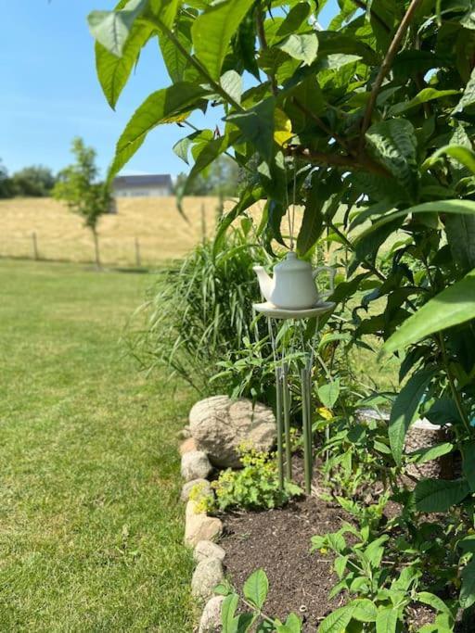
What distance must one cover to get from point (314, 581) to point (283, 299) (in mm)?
1132

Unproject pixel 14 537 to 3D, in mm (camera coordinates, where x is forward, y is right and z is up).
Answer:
(2352, -932, -922)

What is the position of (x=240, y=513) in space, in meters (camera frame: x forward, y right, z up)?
(2.36, 0.01, -0.83)

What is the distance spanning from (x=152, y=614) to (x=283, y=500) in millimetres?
705

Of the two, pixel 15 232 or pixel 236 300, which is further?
pixel 15 232

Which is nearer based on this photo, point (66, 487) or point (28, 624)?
point (28, 624)

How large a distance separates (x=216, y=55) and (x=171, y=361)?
264 centimetres

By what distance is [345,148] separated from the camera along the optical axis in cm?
79

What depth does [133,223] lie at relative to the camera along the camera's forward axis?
2697 cm

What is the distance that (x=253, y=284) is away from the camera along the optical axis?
3.17 meters

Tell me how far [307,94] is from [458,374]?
2.01 ft

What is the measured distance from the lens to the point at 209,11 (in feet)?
1.91

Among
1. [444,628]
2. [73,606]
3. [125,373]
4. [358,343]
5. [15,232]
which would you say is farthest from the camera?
[15,232]

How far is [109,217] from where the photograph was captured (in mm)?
28516

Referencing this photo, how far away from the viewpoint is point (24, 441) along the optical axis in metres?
3.39

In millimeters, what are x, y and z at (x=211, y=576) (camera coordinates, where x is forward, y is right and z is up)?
(1896, -86, -878)

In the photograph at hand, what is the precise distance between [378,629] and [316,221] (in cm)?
85

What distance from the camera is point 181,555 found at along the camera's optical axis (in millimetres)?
2145

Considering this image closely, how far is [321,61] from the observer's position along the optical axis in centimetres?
71

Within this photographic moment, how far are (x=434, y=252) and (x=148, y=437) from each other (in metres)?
2.56

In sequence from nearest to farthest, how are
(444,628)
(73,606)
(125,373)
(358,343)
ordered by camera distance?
1. (444,628)
2. (358,343)
3. (73,606)
4. (125,373)

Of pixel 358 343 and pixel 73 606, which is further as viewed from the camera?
pixel 73 606

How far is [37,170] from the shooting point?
57.7 metres
